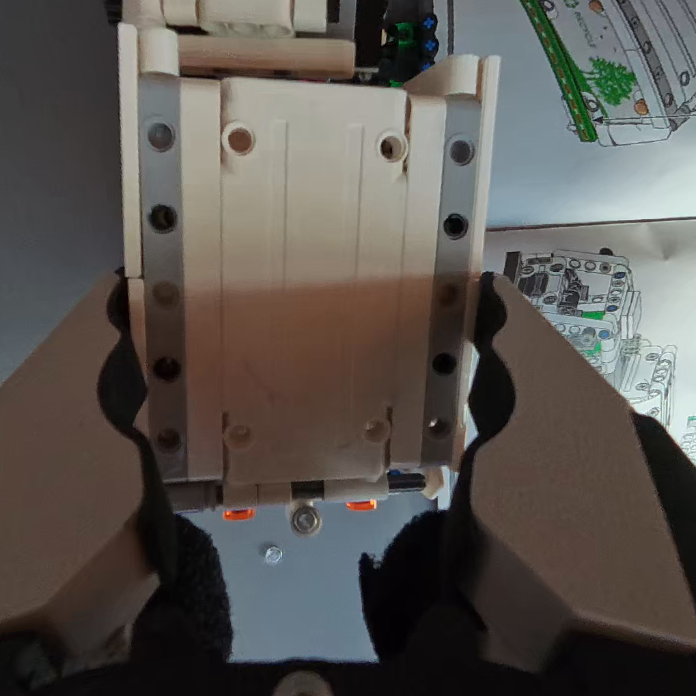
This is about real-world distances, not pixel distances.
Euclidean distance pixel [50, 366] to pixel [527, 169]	7.7 inches
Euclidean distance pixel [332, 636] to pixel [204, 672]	9.5 inches
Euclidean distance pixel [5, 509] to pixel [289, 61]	4.8 inches
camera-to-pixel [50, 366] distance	3.7 inches
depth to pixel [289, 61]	5.5 inches
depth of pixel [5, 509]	2.8 inches
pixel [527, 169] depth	8.8 inches
